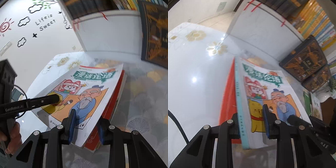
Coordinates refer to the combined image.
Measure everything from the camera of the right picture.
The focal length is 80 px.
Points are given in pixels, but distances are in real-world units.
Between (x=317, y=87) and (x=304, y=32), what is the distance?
41.3 centimetres

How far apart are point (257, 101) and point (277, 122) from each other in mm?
62

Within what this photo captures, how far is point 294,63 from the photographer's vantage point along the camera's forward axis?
0.341m

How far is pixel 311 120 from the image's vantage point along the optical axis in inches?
5.42

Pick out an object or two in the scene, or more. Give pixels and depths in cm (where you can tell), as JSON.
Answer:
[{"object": "glossy white tabletop", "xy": [184, 77]}, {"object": "cartoon book", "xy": [265, 98], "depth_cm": 14.7}, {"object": "green book", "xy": [306, 102], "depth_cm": 36.3}, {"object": "white bookcase", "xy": [265, 32], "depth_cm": 27.3}, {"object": "red book", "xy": [227, 98], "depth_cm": 14.8}]

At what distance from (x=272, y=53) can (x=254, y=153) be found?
0.393 meters

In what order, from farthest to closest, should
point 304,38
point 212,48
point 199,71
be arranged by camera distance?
point 304,38
point 212,48
point 199,71

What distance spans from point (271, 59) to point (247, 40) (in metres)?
0.145

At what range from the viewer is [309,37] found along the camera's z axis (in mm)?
236

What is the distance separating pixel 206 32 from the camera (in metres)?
0.230

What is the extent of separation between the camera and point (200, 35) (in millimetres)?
210

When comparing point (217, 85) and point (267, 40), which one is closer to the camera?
point (217, 85)

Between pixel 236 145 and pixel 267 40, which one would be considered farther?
pixel 267 40

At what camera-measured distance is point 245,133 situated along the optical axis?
0.069 m

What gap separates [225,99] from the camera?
14.5cm

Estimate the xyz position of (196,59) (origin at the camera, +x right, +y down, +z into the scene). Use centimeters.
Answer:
(-14.9, -6.8, 17.0)

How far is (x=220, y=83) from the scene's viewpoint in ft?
0.580

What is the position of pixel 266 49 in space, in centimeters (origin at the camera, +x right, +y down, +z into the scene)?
(6.5, -16.1, 34.7)
